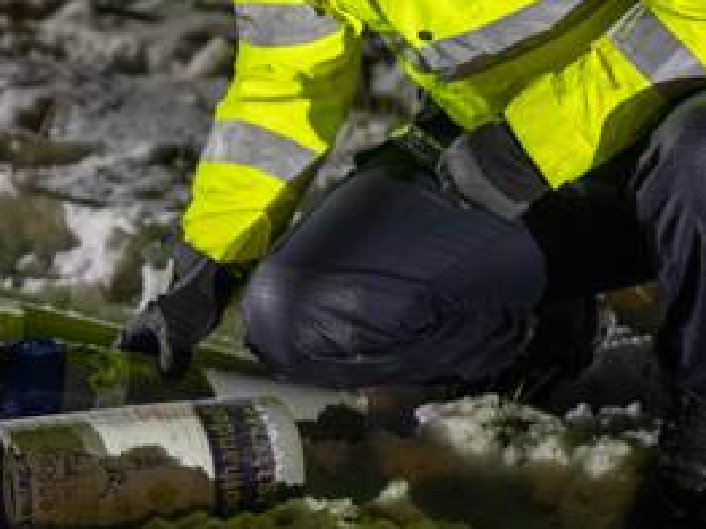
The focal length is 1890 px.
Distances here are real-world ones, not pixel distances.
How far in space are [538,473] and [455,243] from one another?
16.1 inches

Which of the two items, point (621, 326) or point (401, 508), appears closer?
point (401, 508)

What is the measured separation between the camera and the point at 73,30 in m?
5.47

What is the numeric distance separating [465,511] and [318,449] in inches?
10.7

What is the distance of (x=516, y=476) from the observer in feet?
10.3

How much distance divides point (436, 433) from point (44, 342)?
0.68m

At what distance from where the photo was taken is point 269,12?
3187mm

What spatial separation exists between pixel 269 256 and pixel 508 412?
19.4 inches

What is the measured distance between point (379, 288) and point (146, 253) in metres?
0.77

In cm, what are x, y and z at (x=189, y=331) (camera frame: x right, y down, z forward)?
(-28, 11, 317)

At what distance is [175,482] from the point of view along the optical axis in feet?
9.23

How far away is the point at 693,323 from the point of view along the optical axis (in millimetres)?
2953

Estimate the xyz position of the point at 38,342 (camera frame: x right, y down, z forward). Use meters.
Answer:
(-0.52, 0.13, 3.11)

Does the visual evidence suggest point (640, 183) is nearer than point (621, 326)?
Yes

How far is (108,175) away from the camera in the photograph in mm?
4375

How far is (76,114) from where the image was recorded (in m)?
4.79

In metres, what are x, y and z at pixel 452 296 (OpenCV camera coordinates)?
(0.17, 0.05, 3.22)

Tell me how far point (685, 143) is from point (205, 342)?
925mm

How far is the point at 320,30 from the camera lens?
3171 millimetres

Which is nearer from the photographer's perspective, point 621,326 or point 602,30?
point 602,30

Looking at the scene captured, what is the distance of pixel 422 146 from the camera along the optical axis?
11.2 ft
